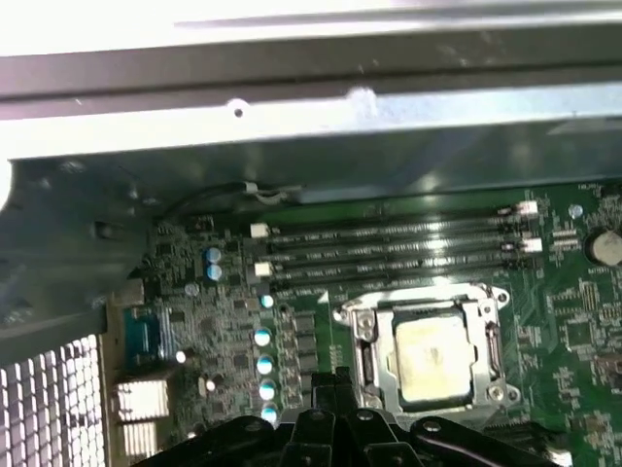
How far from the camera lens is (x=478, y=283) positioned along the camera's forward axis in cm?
22.0

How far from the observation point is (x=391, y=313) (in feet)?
0.69

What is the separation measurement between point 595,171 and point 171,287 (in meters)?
0.24

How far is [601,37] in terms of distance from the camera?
0.07m

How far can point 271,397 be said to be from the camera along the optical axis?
0.671 ft

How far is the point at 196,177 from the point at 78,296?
5.8 cm

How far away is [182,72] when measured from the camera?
7.0 cm

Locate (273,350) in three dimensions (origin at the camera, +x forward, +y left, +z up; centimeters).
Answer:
(21.4, 2.0, -6.3)

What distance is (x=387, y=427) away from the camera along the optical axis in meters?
0.10

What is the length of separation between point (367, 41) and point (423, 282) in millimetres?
169

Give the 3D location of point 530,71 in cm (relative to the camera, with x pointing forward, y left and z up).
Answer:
(7.4, -4.3, 3.2)

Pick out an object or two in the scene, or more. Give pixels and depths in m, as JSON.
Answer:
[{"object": "green circuit board", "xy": [573, 321], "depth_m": 0.225}]

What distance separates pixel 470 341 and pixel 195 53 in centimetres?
20.2

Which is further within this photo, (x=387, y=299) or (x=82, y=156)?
(x=387, y=299)

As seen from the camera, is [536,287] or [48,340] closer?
[48,340]

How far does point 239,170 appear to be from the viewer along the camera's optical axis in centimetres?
15.0

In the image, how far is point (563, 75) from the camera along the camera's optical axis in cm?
7.4
